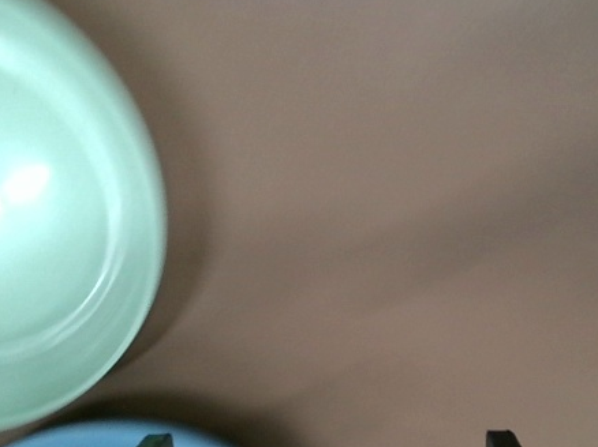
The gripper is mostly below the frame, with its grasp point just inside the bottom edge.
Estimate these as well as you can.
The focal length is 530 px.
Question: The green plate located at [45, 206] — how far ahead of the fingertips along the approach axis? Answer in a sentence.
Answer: Looking down the gripper's axis, the fingertips are behind the green plate by 67 millimetres.

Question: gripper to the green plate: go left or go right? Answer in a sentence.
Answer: Measured against the claw, the green plate lies left.

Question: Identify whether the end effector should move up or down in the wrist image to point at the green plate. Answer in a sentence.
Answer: In the camera picture, the vertical way to aim at the green plate is up.

